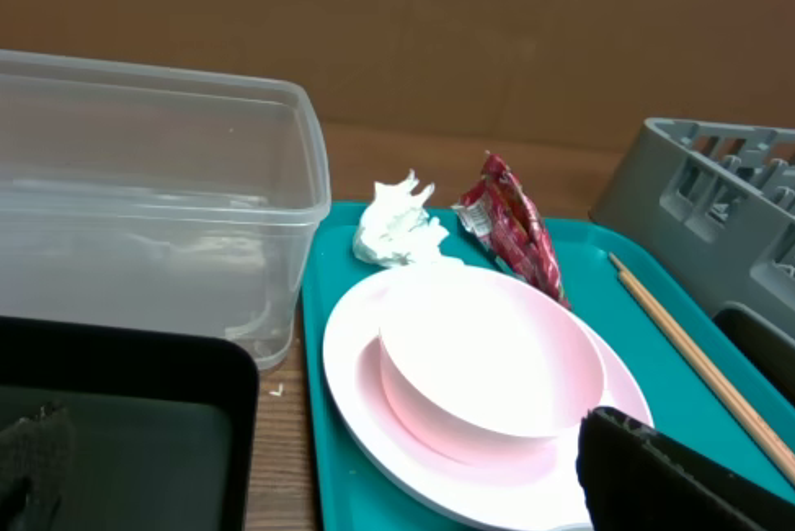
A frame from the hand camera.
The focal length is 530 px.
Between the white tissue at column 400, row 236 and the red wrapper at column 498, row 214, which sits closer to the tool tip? The white tissue
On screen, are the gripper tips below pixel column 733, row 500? No
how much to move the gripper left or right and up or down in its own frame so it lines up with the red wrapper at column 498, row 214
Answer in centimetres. Right by 13.6 cm, then down by 9.7 cm
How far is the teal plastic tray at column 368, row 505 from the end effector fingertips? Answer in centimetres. About 17.8 cm
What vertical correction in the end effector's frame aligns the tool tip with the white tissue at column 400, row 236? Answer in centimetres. Down by 9.9 cm
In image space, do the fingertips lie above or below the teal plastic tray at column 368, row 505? Above
